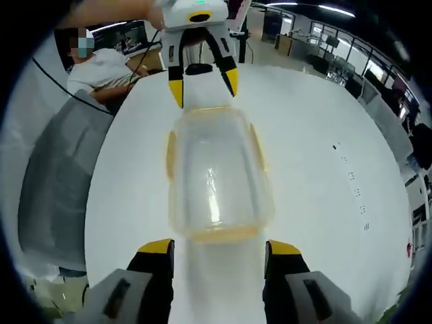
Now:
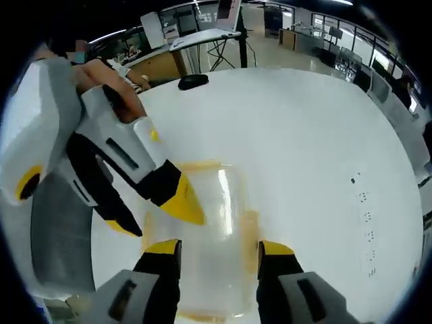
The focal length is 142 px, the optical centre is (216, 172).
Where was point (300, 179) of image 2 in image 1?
[290, 141]
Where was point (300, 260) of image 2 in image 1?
[299, 202]
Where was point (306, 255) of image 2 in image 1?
[303, 199]
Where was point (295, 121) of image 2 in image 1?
[285, 104]
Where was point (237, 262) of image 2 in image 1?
[245, 201]
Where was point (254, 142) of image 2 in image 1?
[252, 114]
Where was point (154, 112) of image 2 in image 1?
[164, 89]
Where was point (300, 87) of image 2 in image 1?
[290, 82]
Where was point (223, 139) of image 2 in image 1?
[228, 110]
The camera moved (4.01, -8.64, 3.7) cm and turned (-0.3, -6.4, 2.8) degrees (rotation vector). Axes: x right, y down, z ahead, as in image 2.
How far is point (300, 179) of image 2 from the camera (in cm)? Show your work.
Same point in image 1: (290, 141)
Lens distortion: too large to triangulate
Depth ≈ 21.1 cm
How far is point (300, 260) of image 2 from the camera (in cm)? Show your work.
Same point in image 1: (299, 202)
Lens distortion: too large to triangulate
Depth ≈ 15.2 cm
